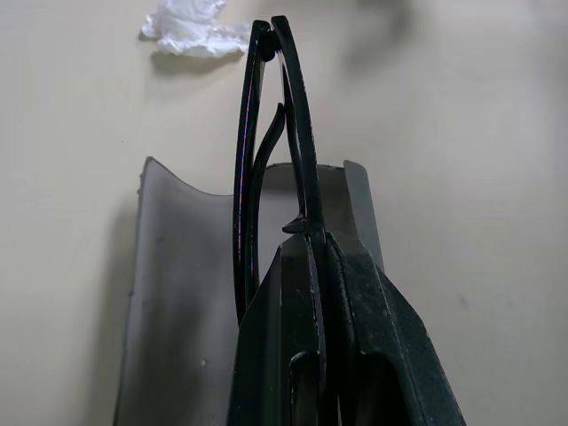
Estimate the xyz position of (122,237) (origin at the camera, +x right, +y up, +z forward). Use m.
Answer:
(-0.083, -0.011, 0.182)

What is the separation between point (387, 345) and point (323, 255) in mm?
29

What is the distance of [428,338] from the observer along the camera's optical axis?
61mm

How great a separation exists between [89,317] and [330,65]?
8.37 inches

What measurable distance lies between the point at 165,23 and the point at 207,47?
0.040 meters

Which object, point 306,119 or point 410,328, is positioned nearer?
point 410,328

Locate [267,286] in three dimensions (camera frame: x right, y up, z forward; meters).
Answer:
(-0.003, -0.014, 0.072)

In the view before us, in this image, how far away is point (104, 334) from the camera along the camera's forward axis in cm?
16.1

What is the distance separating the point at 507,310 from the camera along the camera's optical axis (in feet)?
0.553

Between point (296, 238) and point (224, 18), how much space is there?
23.5 cm

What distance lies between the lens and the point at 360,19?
26.4 cm

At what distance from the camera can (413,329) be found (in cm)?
6.1

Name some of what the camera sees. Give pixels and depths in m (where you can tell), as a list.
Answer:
- sunglasses (267,132)
- case (177,293): 0.167 m

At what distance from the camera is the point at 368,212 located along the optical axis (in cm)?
19.3

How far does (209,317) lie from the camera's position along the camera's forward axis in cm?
16.3

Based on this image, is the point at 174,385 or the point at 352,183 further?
the point at 352,183

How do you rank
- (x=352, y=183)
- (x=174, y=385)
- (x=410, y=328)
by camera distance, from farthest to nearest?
(x=352, y=183) > (x=174, y=385) > (x=410, y=328)

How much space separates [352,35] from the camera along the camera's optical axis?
256 millimetres
